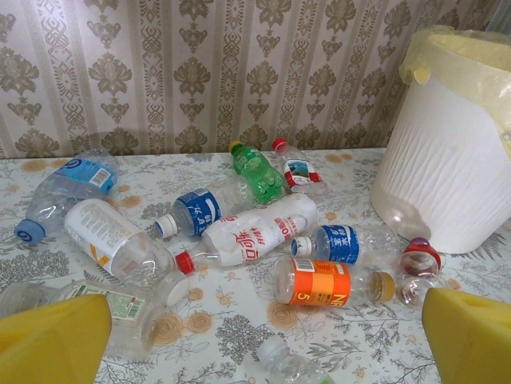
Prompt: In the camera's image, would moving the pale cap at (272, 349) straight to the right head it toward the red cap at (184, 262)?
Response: No

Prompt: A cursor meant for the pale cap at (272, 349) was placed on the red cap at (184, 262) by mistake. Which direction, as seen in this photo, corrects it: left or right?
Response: Right

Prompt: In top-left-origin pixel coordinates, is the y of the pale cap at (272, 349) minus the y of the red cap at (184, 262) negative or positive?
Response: Positive

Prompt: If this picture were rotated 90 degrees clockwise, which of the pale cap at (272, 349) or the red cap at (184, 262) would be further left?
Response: The pale cap

